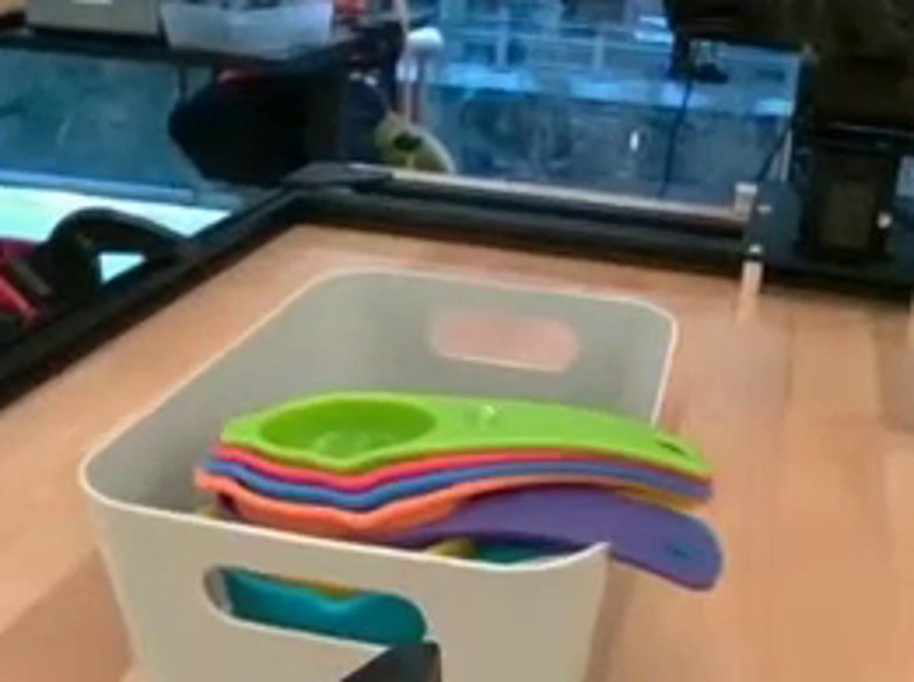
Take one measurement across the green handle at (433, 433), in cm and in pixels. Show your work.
Physical span ~ 12.5 cm
Opposite edges: (225, 432), (670, 436)
Span in pixels = sqrt((670 - 225)**2 + (436 - 432)**2) = 445 px
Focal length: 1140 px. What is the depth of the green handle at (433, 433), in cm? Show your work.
Distance from the camera = focal length * physical span / span in pixels = 1140 * 12.5 / 445 = 32.0 cm
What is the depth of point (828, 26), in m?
0.505
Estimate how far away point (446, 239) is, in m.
0.755
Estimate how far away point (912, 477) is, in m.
0.502
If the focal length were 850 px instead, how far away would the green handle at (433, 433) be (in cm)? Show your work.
Distance from the camera = focal length * physical span / span in pixels = 850 * 12.5 / 445 = 23.9 cm
